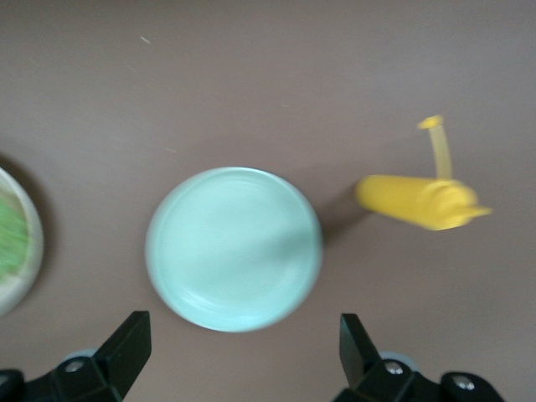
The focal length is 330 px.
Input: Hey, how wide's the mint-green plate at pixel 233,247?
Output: 21.7 cm
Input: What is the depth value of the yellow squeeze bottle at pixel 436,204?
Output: 28.6 cm
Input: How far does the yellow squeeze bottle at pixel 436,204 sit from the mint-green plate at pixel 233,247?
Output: 23.1 cm
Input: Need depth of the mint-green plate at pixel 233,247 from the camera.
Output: 40.1 cm
